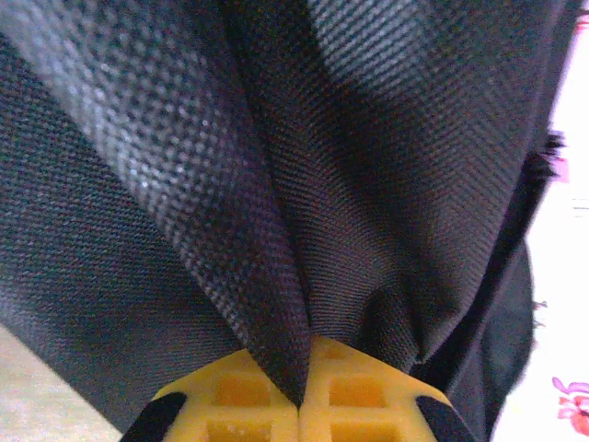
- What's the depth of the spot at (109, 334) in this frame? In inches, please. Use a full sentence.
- The camera sees the spot at (109, 334) at a depth of 3.6 in.
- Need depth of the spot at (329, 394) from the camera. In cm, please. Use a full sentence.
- The camera sees the spot at (329, 394) at a depth of 6.6 cm.
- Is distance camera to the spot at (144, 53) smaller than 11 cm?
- Yep.
